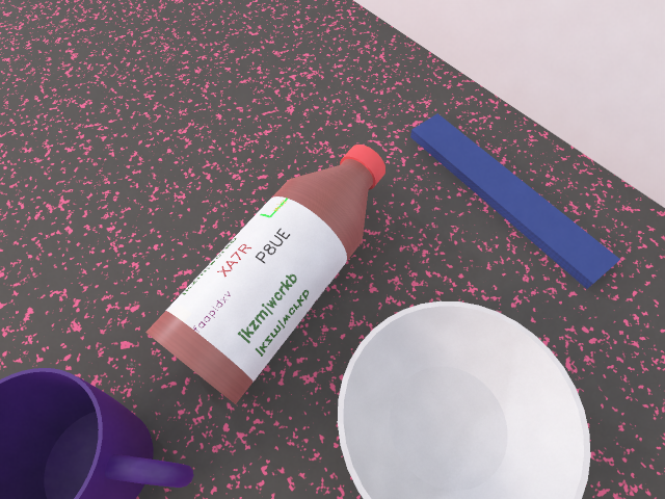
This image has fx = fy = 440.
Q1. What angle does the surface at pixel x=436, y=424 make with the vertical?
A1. 90 deg

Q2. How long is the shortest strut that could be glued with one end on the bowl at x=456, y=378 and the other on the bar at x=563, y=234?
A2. 7.6 centimetres

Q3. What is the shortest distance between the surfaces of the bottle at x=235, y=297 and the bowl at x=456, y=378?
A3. 3.8 centimetres

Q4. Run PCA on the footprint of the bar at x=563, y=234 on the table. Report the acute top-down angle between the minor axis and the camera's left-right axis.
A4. 34 deg

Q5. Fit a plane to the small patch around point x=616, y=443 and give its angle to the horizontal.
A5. 0 deg

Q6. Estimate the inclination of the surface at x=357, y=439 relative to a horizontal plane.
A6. 57 deg

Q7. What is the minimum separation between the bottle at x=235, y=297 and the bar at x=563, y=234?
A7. 6.0 centimetres

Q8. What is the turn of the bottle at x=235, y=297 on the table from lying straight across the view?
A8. 54 deg

